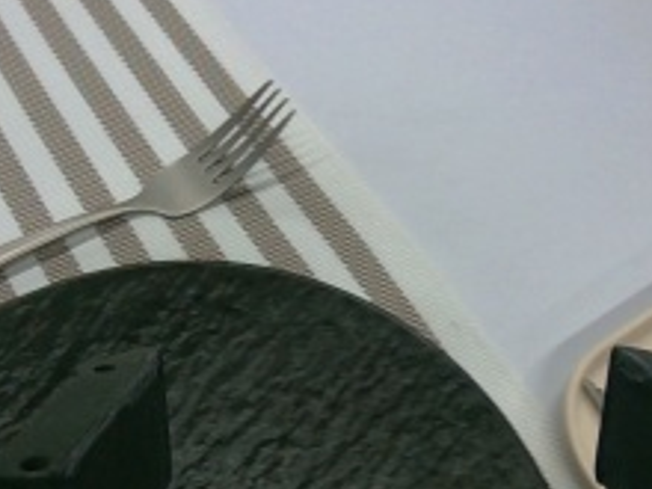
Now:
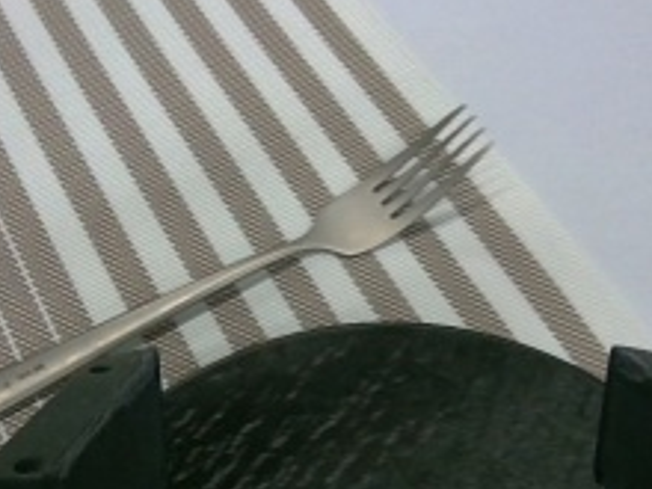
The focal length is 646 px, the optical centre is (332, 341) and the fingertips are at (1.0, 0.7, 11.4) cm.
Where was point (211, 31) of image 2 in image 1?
[62, 25]
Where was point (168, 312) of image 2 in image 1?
out of view
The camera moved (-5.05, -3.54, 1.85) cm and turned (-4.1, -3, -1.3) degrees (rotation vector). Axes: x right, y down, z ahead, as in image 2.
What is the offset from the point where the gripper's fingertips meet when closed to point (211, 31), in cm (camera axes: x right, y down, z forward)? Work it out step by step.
Same point in image 1: (62, 25)
Lens distortion: small
Corrected for the turn = (62, 25) rotated by (4.1, 3, 1.3) degrees = (99, -33)
Shift in x = 99 - 211 = -112 px
Pixels from centre = 99 - 332 = -233 px
Depth = (focal length · move right - pixels from centre · move ahead) / shift = (646 · (-5.05) - (-233) · 1.85) / (-112) = (-3262.3 - (-431.05)) / (-112) = -2831.25 / (-112) = 25.3 cm
Right of the camera ≈ -4.7 cm
Down from the camera ≈ -12.3 cm
Offset = (right, down, depth) - fingertips = (-4.7, -12.3, 25.3) - (1.0, 0.7, 11.4) = (-5.7, -13.0, 13.9) cm
Would closing now pinch that exact spot? no
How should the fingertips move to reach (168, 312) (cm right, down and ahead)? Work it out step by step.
Same point in image 1: out of view, so can't triangulate
Depth ≈ 20.3 cm
Right of the camera = (x - centre x) · depth / focal length = (168 - 332) · 20.3 / 646 = -5.2 cm
Down from the camera = (y - centre y) · depth / focal length = (312 - 341) · 20.3 / 646 = -0.9 cm
Offset = (right, down, depth) - fingertips = (-5.2, -0.9, 20.3) - (1.0, 0.7, 11.4) = (-6.2, -1.6, 8.9) cm
Would closing now pinch that exact spot? no
